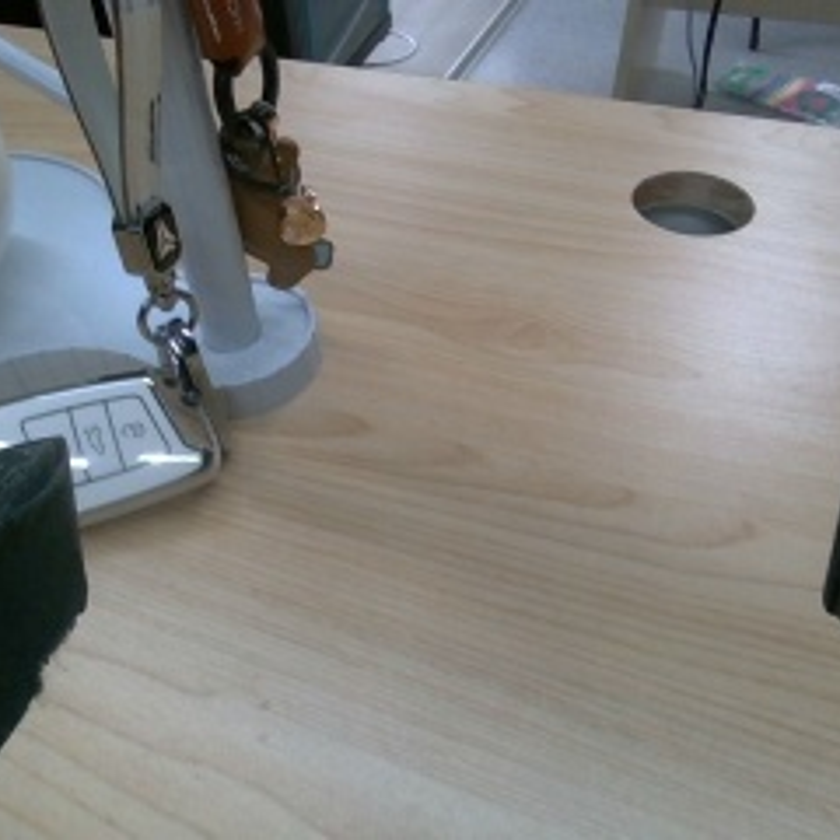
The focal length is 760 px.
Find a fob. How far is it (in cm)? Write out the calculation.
Location: (131, 425)
Edge pixels: (80, 388), (112, 517)
Span in the image = sqrt((112 - 80)^2 + (517 - 388)^2) = 133 px
Physical span: about 3.7 cm
Distance from the camera = focal length * physical span / span in the image = 760 * 3.7 / 133 = 21.1 cm
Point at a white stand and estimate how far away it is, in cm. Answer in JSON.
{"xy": [43, 337], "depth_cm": 26.1}
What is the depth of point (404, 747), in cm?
17.6
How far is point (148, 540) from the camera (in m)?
0.219
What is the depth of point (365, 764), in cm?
17.4
